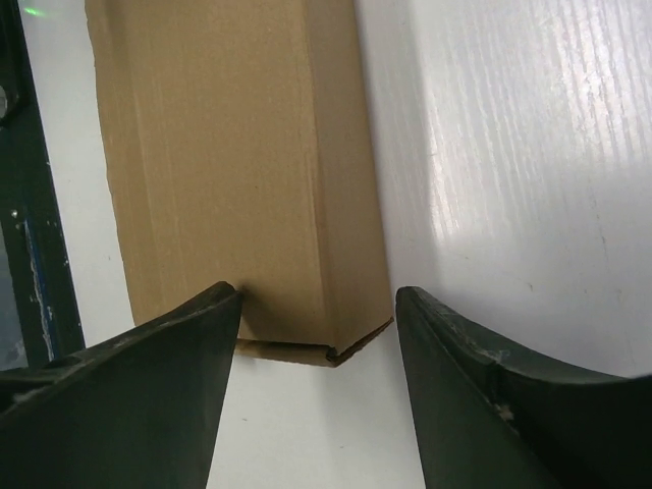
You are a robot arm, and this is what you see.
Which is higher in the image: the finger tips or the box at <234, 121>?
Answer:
the box at <234, 121>
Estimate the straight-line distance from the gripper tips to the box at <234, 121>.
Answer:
71 mm
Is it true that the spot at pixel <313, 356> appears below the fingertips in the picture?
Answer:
yes
